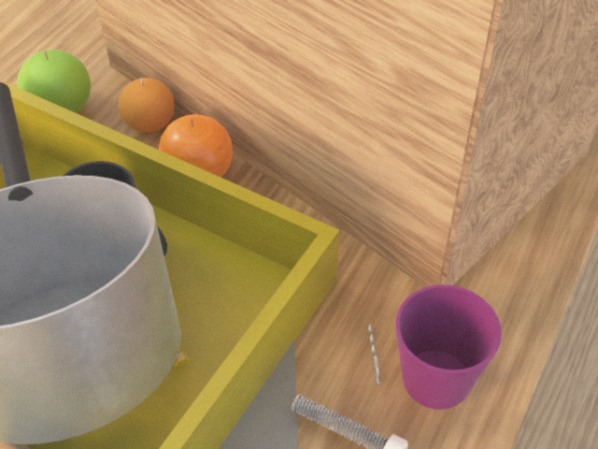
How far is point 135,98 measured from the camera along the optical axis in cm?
93.4

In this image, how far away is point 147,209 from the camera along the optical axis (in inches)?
27.59

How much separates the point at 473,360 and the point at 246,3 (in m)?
0.371

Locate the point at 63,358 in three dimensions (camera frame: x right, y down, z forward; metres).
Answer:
(-0.166, 0.094, 0.614)

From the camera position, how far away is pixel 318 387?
2.515 ft

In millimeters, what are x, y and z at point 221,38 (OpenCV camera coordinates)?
(-74, -178, 838)

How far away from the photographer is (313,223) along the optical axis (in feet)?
2.593

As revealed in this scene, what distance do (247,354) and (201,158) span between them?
246mm

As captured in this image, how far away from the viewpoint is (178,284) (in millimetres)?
836

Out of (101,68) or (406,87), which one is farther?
(101,68)

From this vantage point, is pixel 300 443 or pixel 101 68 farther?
pixel 101 68

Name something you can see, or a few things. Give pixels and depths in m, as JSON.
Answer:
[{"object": "cup", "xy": [445, 342], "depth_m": 0.777}]

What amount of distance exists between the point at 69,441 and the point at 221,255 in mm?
229

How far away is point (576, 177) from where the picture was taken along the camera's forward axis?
3.042ft

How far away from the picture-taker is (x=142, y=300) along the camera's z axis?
0.648m

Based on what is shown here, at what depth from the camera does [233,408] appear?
0.719 metres

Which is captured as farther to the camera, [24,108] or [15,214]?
[24,108]

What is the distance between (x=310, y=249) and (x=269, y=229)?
6.3 cm
